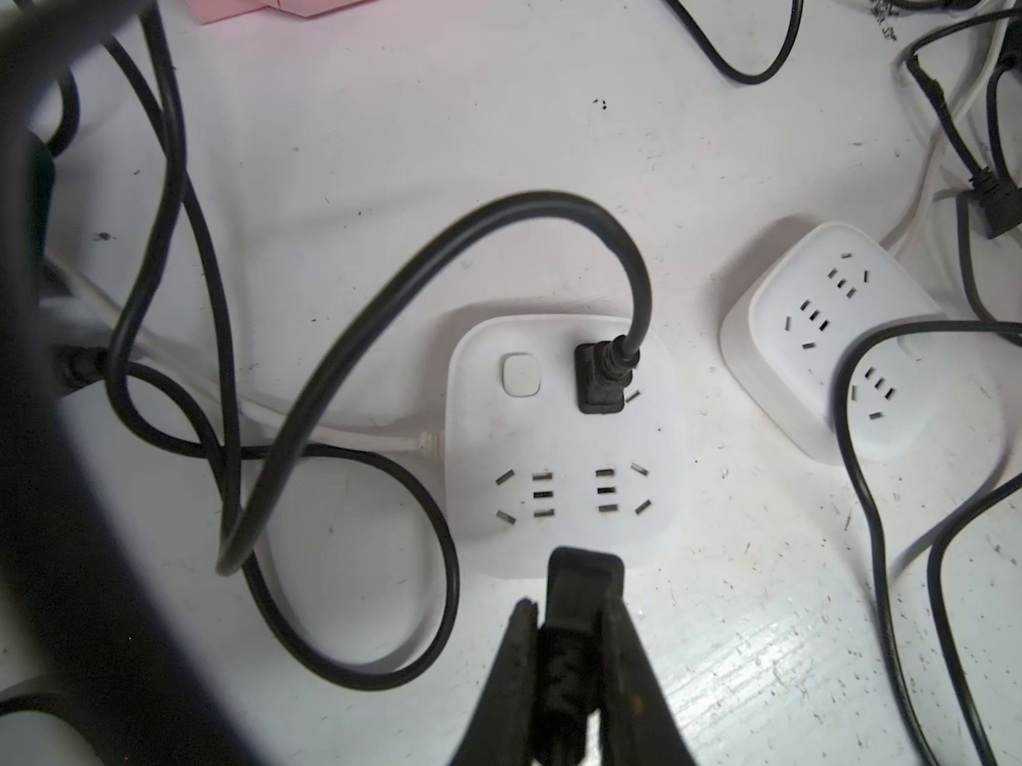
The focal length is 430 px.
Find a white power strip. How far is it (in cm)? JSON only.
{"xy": [554, 474], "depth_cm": 16.8}
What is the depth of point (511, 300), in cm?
21.1
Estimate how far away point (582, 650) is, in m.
0.083
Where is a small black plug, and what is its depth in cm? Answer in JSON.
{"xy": [601, 368], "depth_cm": 15.9}
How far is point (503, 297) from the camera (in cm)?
21.1
